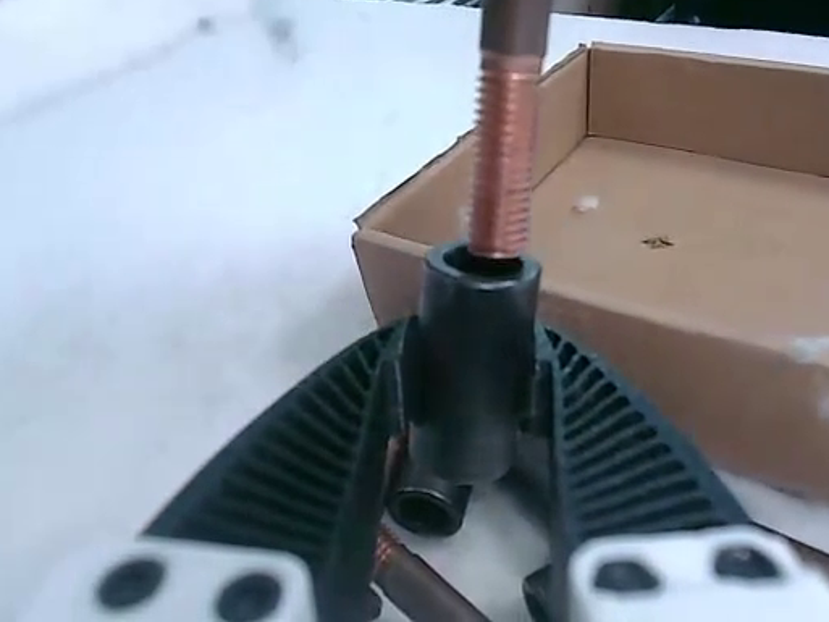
In reality, the dark cylinder at pixel (469, 372) is 2 centimeters wide.
At its longest, the dark cylinder at pixel (469, 372) measures roughly 4 centimeters.
Given the dark cylinder at pixel (469, 372) and the cardboard box, the farther one from the lens is the cardboard box.
Between the cardboard box at pixel (781, 202) and the dark cylinder at pixel (469, 372), the distance is 19 centimeters.
